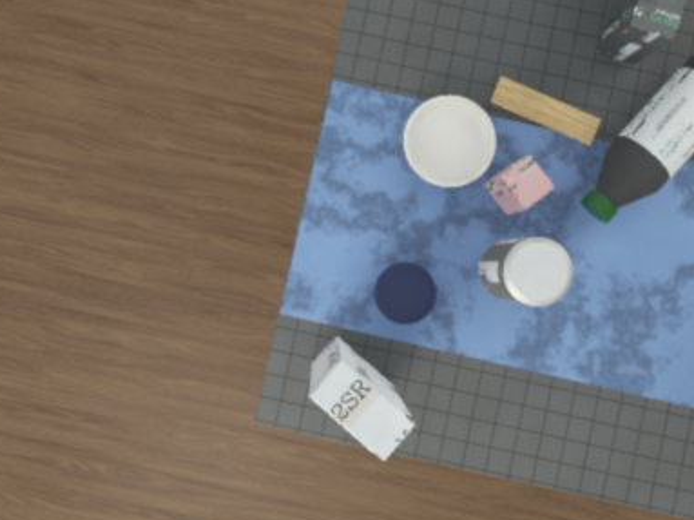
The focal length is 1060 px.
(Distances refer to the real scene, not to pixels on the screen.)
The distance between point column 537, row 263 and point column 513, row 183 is 8 cm.
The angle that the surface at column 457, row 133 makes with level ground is 0 deg.
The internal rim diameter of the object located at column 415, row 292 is 5 cm.
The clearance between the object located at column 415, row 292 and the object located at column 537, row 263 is 4 cm.
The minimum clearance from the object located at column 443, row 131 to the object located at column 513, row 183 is 1 cm.
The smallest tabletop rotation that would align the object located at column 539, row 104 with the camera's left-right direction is 24 deg.
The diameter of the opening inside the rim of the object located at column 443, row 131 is 8 cm.
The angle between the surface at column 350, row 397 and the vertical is 90 deg.
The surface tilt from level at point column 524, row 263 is 0 deg.
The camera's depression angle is 89 deg.
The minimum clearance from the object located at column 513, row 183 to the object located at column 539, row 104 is 4 cm.
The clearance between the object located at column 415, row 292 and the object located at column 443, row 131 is 7 cm.
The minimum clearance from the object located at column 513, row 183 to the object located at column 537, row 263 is 2 cm.
